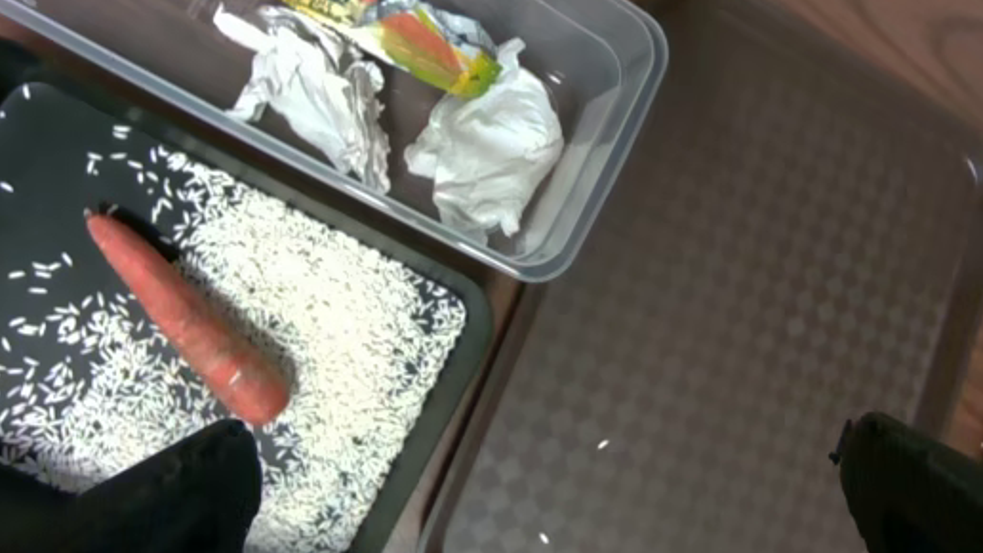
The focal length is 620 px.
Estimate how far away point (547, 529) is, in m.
0.350
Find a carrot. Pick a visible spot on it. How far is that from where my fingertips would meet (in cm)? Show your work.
Where the fingertips would meet: at (539, 450), depth ≈ 9.5 cm
Carrot: at (242, 376), depth ≈ 29.3 cm
Ahead = object depth − fingertip depth = 29.3 − 9.5 = 19.8 cm
Right of the fingertips ≈ -14.3 cm
Down from the fingertips ≈ 3.5 cm
Straight-line distance = √(ahead² + right² + down²) = √(19.8² + (-14.3)² + 3.5²) = 24.7 cm
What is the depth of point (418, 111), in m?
0.339
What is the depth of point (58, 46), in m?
0.299
